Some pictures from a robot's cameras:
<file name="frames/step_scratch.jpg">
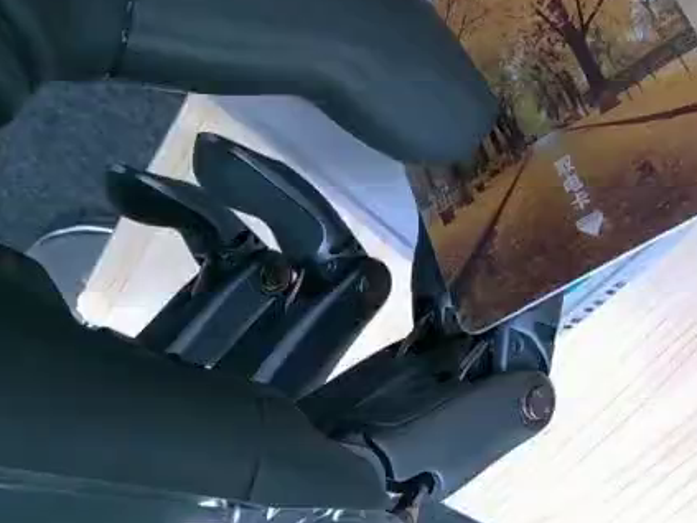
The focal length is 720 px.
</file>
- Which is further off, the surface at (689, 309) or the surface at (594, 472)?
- Looking at the surface at (689, 309) and the surface at (594, 472), the one further back is the surface at (594, 472).
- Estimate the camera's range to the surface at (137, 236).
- The surface at (137, 236) lies at roughly 227 millimeters from the camera.
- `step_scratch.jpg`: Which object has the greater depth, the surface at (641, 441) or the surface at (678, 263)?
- From the camera's viewpoint, the farther of the surface at (641, 441) and the surface at (678, 263) is the surface at (641, 441).
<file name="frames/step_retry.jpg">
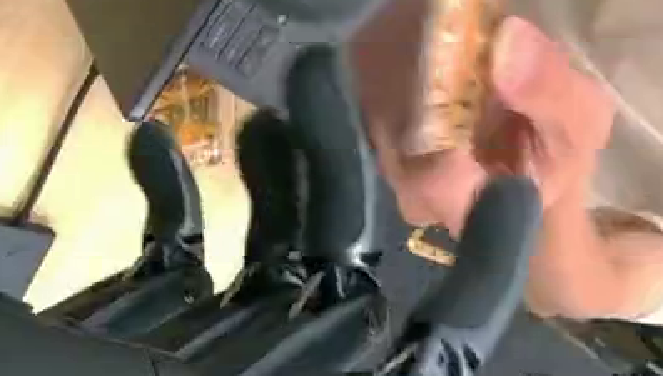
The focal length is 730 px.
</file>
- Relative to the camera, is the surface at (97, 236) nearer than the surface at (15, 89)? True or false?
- false
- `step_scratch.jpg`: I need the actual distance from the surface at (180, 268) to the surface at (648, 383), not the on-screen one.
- Taking depth into account, the surface at (180, 268) and the surface at (648, 383) are 154 millimeters apart.
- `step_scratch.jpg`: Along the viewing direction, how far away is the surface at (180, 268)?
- The surface at (180, 268) lies at roughly 231 millimeters from the camera.
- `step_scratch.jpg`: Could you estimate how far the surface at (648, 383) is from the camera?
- The estimated depth of the surface at (648, 383) from the camera is 224 millimeters.
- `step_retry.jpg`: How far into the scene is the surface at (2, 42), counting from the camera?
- Relative to the camera, the surface at (2, 42) sits at a depth of 447 millimeters.
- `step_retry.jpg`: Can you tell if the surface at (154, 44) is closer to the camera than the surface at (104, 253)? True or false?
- true
